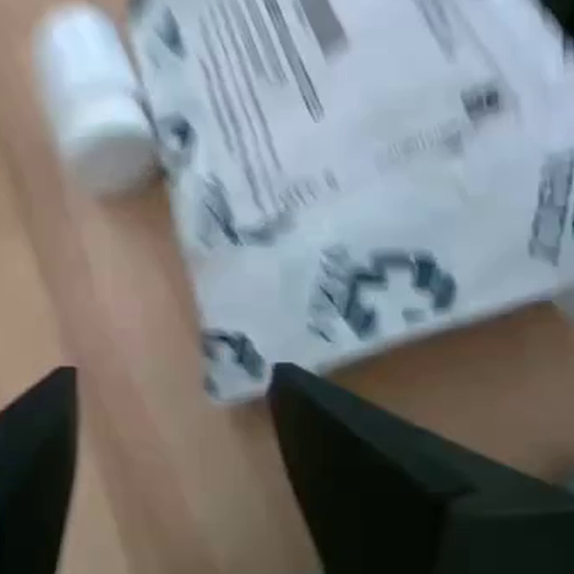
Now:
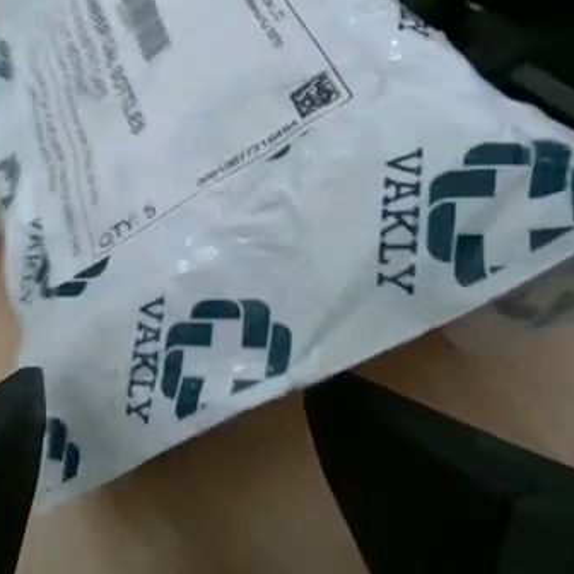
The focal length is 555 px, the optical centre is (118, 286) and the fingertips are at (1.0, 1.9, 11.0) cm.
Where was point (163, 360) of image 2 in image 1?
[344, 295]
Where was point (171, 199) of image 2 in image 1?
[350, 172]
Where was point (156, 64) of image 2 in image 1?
[335, 62]
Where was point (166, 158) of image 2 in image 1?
[345, 139]
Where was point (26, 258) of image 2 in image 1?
[206, 209]
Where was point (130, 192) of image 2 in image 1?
[311, 163]
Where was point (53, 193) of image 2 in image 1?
[231, 156]
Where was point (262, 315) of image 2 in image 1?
[429, 266]
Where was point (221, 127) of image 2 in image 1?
[396, 119]
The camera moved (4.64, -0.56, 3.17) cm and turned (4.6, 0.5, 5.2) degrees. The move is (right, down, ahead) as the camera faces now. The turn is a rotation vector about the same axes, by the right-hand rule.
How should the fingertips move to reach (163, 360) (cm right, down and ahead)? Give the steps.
Match in image 1: (344, 295)
Lens distortion: small
With the camera's turn undone = (344, 295) rotated by (-4.6, -0.5, -5.2) degrees = (341, 319)
Parallax in x = 341 - 163 = 178 px
Pixels from centre = 341 - 118 = 223 px
Depth = (focal length * move right - pixels from centre * move ahead) / parallax = (555 * 4.64 - 223 * 3.17) / 178 = (2575.2 - 706.91) / 178 = 1868.29 / 178 = 10.5 cm
Right of the camera = (x - centre x) * depth / focal length = (163 - 118) * 10.5 / 555 = 0.9 cm
Down from the camera = (y - centre y) * depth / focal length = (360 - 286) * 10.5 / 555 = 1.4 cm
Offset = (right, down, depth) - fingertips = (0.9, 1.4, 10.5) - (1.0, 1.9, 11.0) = (-0.1, -0.5, -0.5) cm
Between the fingers? yes
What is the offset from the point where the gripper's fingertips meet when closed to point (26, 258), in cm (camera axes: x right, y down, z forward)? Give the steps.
Match in image 1: (206, 209)
Lens distortion: small
With the camera's turn undone = (206, 209) rotated by (-4.6, -0.5, -5.2) degrees = (195, 247)
Parallax in x = 195 - 26 = 169 px
Pixels from centre = 195 - 118 = 77 px
Depth = (focal length * move right - pixels from centre * move ahead) / parallax = (555 * 4.64 - 77 * 3.17) / 169 = (2575.2 - 244.09) / 169 = 2331.11 / 169 = 13.8 cm
Right of the camera = (x - centre x) * depth / focal length = (26 - 118) * 13.8 / 555 = -2.3 cm
Down from the camera = (y - centre y) * depth / focal length = (258 - 286) * 13.8 / 555 = -0.7 cm
Offset = (right, down, depth) - fingertips = (-2.3, -0.7, 13.8) - (1.0, 1.9, 11.0) = (-3.3, -2.6, 2.8) cm
Between the fingers? no
